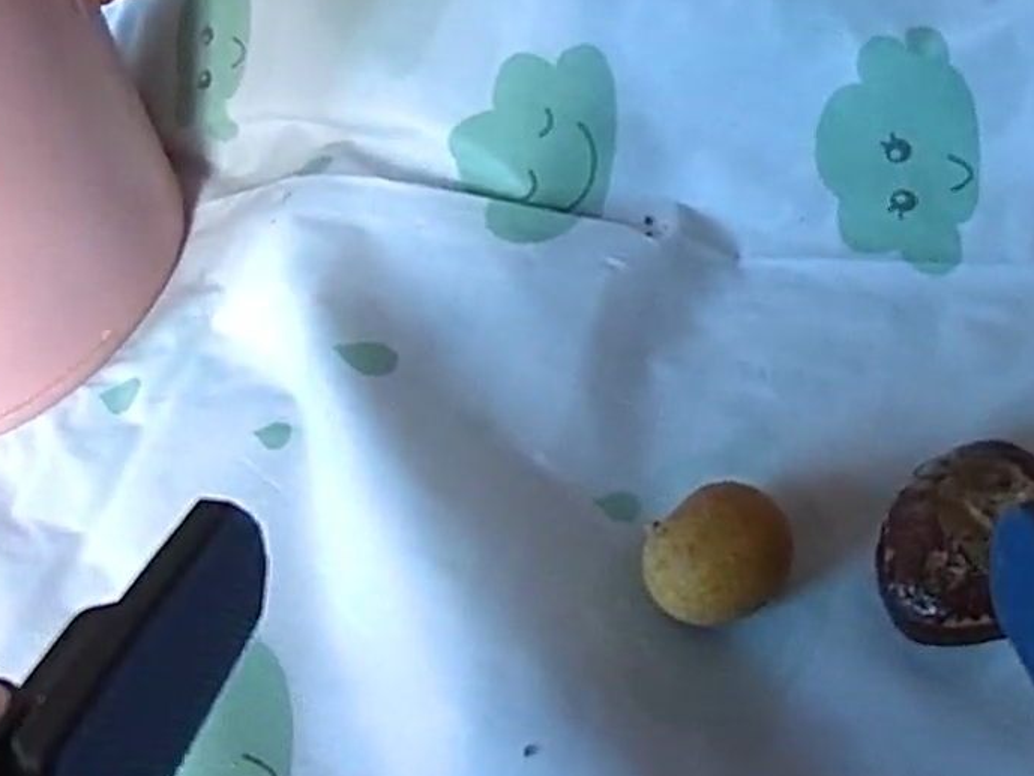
Q1. With x increasing to the right across the image, is the x-coordinate of the tan fruit located at (719, 553) greater than that of the dark fruit located at (952, 532)?
1. no 2. yes
A1. 1.

Q2. If the tan fruit located at (719, 553) slides right in the image, does the sideways gap between it and the dark fruit located at (952, 532) get smaller?
1. yes 2. no
A2. 1.

